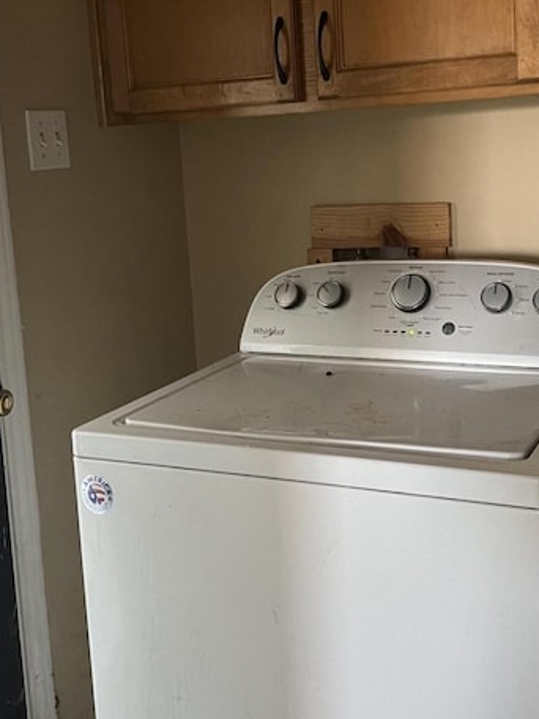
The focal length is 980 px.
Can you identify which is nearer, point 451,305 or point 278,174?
point 451,305

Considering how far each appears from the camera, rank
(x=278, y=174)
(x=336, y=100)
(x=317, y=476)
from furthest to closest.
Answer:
1. (x=278, y=174)
2. (x=336, y=100)
3. (x=317, y=476)

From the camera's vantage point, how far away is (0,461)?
1.80m

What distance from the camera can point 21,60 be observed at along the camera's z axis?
1773mm

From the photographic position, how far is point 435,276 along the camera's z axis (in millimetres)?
1754

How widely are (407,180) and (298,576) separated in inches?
37.0

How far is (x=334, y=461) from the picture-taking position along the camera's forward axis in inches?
49.6

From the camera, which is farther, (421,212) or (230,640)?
(421,212)

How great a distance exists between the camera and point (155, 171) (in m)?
2.13

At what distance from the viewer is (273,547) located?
1.32 m

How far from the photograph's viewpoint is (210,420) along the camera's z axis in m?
1.44

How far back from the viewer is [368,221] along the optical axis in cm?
200

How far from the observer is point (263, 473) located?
1.30 metres

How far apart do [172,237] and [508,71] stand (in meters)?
0.91

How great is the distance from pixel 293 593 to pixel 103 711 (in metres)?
0.43

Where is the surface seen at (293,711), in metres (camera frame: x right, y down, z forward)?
(0.03, 0.48, 1.37)

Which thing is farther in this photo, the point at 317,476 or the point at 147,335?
the point at 147,335

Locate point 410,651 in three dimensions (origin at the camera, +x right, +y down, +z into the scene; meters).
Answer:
(0.18, 0.37, 1.26)

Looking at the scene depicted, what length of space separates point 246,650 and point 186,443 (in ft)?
0.97

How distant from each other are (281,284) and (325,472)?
0.68m

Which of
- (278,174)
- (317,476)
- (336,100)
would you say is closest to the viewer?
(317,476)

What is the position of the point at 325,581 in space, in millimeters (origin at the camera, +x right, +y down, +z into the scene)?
(73, 287, 1300)

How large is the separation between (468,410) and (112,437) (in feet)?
1.68
